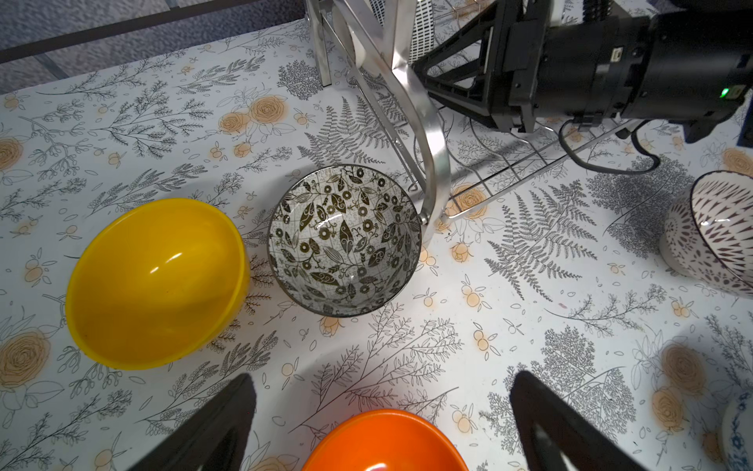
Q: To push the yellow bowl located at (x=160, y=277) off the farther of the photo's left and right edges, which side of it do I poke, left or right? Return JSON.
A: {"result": "left"}
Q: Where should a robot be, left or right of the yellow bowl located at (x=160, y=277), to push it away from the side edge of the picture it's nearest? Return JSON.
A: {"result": "left"}
